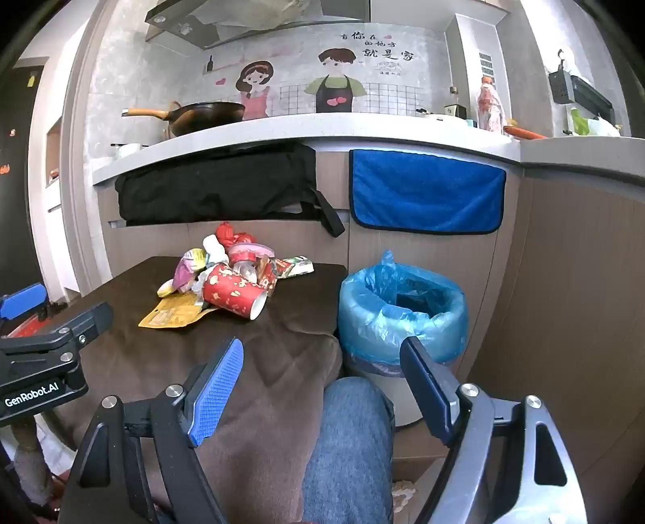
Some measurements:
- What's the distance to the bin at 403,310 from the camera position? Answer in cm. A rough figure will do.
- It's about 35 centimetres away.
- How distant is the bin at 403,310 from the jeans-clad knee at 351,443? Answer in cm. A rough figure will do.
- About 20 centimetres, straight-line.
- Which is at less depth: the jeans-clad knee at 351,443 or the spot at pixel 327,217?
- It looks like the jeans-clad knee at 351,443 is nearer.
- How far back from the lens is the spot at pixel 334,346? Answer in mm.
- 323 millimetres from the camera.
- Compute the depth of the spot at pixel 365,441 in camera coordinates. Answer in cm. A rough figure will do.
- Looks like 24 centimetres.
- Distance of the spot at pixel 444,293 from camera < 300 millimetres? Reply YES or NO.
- NO
